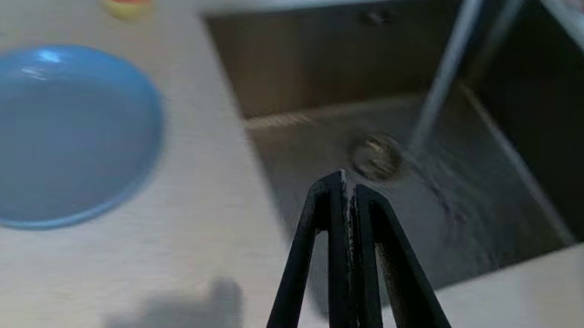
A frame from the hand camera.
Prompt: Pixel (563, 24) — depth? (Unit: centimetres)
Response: 73.8 cm

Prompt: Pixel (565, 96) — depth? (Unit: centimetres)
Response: 74.7 cm

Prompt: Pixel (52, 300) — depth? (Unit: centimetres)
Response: 37.5 cm

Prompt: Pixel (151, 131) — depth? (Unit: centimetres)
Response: 47.3 cm

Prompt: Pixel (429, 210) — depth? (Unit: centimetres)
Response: 76.5 cm

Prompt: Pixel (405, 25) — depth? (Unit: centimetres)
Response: 76.3 cm

